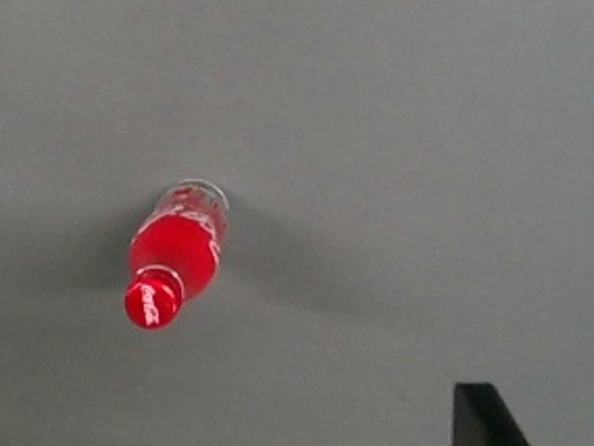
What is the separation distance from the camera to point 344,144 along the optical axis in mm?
580

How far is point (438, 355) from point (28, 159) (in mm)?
337

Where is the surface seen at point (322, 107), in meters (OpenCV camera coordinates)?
(0.018, -0.084, 0.572)

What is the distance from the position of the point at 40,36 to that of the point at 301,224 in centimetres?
23.2

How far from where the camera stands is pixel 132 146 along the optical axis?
0.58 metres

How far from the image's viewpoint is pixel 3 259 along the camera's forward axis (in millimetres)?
597

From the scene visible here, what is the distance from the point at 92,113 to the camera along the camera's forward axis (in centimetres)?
57.0

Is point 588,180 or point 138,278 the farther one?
point 588,180

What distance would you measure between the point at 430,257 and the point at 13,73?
13.04 inches

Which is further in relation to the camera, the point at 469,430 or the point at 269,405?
the point at 269,405

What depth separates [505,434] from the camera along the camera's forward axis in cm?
12.7

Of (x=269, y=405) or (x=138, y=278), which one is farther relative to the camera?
(x=269, y=405)

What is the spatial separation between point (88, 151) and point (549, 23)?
13.44 inches

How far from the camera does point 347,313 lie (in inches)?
24.08

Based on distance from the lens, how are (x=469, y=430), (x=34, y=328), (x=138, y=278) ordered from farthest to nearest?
(x=34, y=328)
(x=138, y=278)
(x=469, y=430)

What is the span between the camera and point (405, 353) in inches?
24.41

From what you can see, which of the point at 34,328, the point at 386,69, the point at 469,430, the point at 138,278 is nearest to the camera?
the point at 469,430

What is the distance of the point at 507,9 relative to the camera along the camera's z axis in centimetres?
55.8

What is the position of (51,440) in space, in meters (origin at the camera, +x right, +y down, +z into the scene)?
(-0.190, 0.166, 0.634)

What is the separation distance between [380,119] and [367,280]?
4.70 inches

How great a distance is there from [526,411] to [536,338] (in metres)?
0.06

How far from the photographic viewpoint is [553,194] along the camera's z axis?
1.942ft

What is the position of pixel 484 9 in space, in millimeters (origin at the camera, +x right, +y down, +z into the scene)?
(132, -151, 558)
